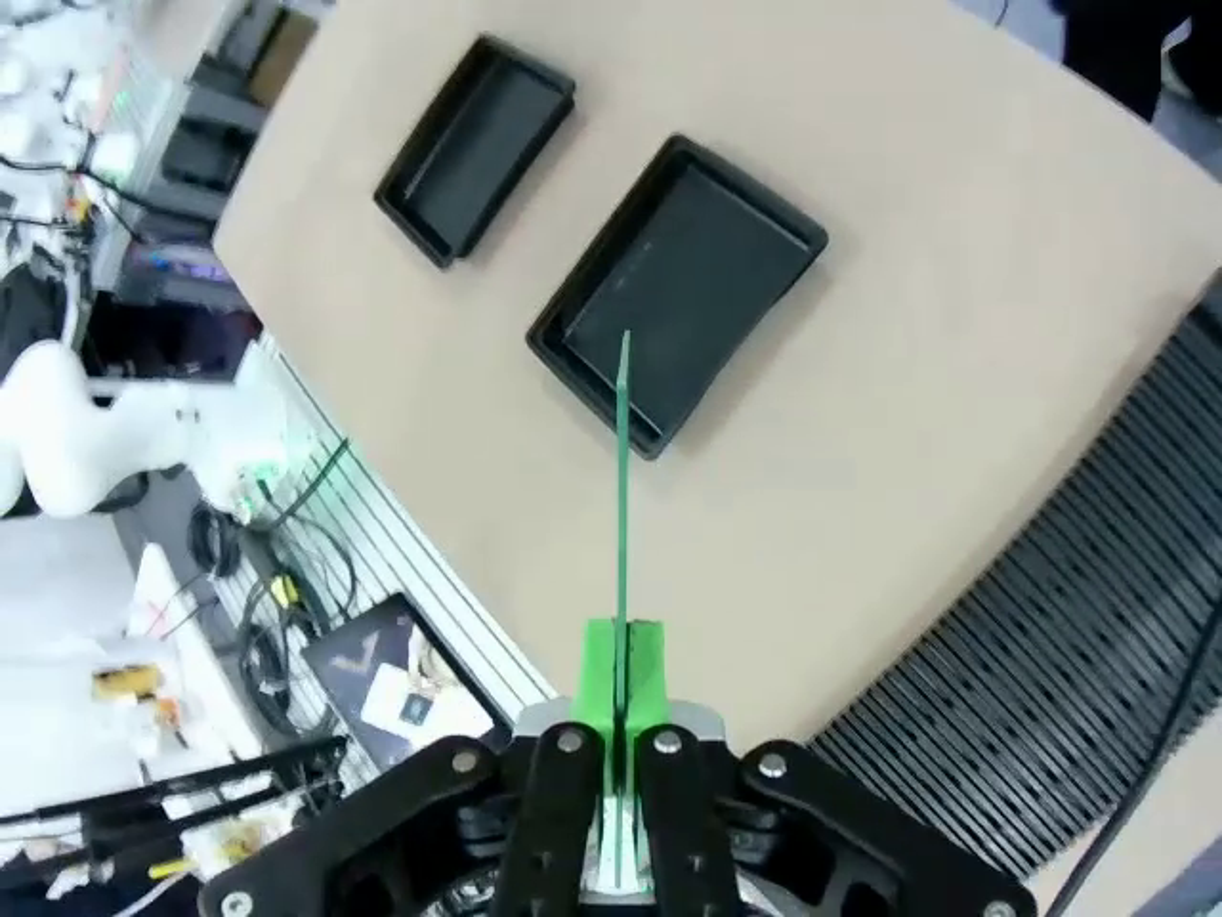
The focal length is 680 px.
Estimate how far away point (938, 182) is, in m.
0.377
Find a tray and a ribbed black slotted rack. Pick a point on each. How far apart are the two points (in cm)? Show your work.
Tray: pixel (697, 253), depth: about 46.0 cm
Ribbed black slotted rack: pixel (1012, 726), depth: about 34.2 cm
Difference across the image: about 35.7 cm
Depth difference = 46.0 - 34.2 = 11.8 cm
Total distance = sqrt(difference across the image^2 + depth difference^2) = sqrt(35.7^2 + 11.8^2) = 37.6 cm
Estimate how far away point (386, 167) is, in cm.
62.0
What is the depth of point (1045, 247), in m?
0.346
